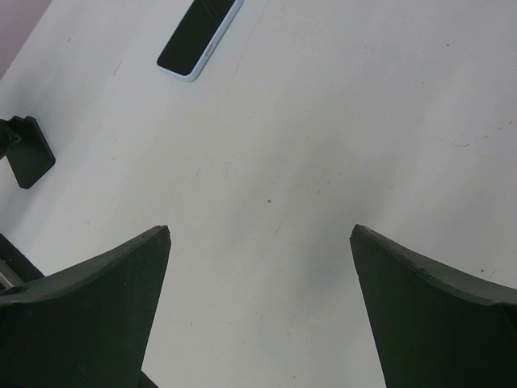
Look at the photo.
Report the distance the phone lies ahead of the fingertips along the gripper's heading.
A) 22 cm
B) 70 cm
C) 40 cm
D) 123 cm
C) 40 cm
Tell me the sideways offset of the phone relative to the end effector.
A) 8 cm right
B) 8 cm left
B) 8 cm left
